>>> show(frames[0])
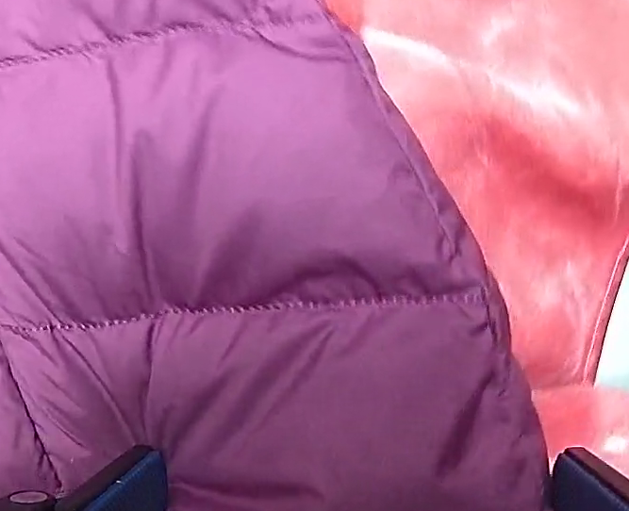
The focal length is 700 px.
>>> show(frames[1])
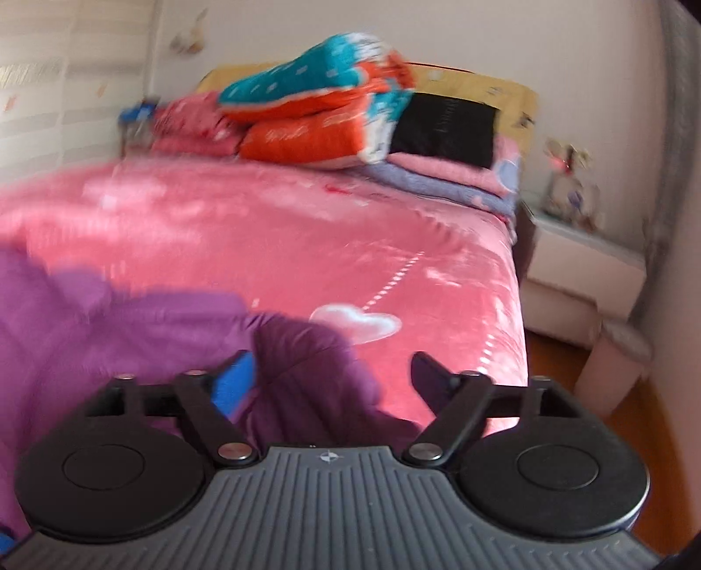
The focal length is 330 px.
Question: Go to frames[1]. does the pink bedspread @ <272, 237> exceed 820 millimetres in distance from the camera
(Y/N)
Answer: N

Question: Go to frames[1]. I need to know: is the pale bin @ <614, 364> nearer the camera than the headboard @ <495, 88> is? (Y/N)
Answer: Y

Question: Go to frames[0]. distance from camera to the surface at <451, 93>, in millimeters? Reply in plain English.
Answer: The depth of the surface at <451, 93> is 229 millimetres.

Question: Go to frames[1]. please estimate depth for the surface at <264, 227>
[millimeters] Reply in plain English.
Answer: The estimated depth of the surface at <264, 227> from the camera is 511 millimetres.

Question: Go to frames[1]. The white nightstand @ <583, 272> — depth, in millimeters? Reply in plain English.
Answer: The camera is separated from the white nightstand @ <583, 272> by 911 millimetres.

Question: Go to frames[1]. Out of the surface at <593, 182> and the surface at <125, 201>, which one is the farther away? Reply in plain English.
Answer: In terms of distance to the camera, between the surface at <593, 182> and the surface at <125, 201> the larger belongs to the surface at <593, 182>.

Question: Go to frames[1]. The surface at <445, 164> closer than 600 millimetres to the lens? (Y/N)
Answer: N

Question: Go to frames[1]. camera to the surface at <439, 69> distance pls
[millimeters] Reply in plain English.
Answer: The surface at <439, 69> has a depth from the camera of 1161 millimetres.

